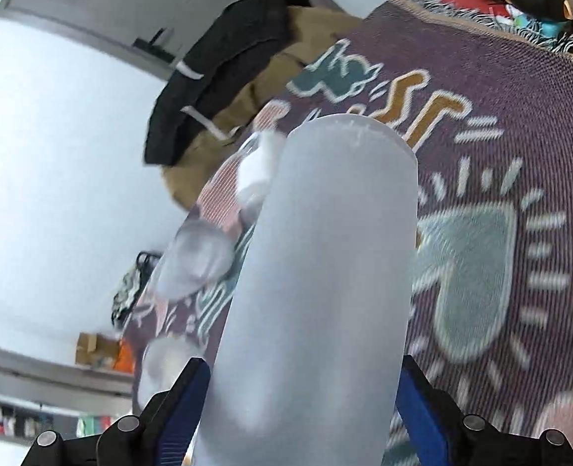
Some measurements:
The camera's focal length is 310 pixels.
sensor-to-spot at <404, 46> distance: 30 cm
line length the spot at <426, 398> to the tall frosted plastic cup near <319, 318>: 4 cm
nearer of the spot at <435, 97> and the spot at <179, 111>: The spot at <435, 97>
